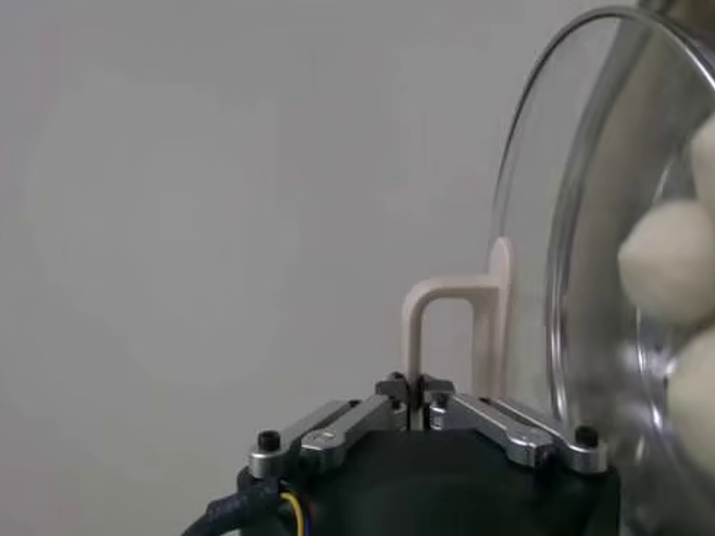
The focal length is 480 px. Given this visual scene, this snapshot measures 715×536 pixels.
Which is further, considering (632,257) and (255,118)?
(255,118)

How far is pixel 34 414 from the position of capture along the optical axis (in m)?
0.559

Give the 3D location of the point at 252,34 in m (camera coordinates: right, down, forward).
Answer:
(-0.113, -0.253, 0.526)

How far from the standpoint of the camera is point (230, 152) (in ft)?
1.755

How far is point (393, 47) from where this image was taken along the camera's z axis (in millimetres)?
523

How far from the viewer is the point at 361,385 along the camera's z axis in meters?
0.551

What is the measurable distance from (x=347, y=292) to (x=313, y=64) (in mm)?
252

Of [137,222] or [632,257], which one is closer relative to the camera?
[632,257]

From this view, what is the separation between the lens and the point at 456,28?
51.9 cm

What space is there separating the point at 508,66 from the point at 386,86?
0.137 m

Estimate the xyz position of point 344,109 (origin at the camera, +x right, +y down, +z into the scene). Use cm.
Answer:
(-1.4, -17.3, 52.9)

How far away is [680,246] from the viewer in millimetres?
256

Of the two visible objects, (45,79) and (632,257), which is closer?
(632,257)

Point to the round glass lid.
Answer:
[647,175]

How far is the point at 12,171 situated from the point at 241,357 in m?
0.316

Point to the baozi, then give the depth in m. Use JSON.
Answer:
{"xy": [674, 259], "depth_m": 0.258}

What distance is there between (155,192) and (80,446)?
0.302 metres

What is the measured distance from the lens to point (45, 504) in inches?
22.30

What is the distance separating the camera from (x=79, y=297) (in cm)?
54.9
